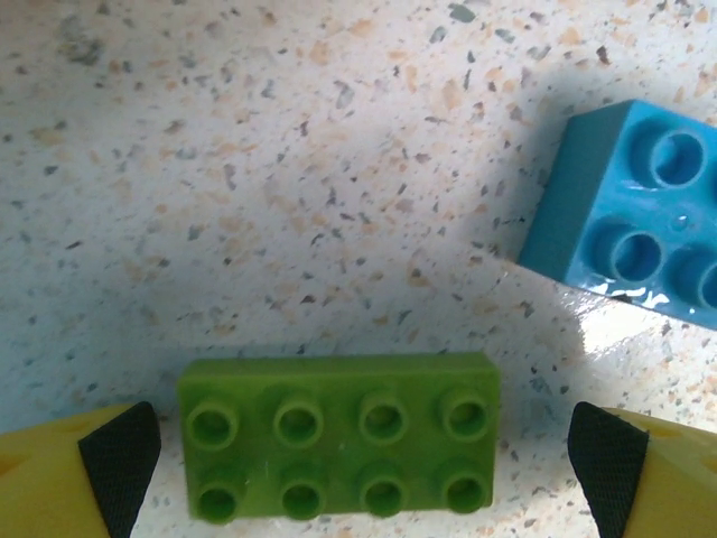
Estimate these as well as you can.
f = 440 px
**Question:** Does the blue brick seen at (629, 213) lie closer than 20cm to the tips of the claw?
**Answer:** Yes.

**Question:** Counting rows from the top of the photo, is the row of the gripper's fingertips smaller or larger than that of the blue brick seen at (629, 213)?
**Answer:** Larger.

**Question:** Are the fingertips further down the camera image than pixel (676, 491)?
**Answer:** No.

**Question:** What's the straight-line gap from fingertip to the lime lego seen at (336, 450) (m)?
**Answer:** 0.01

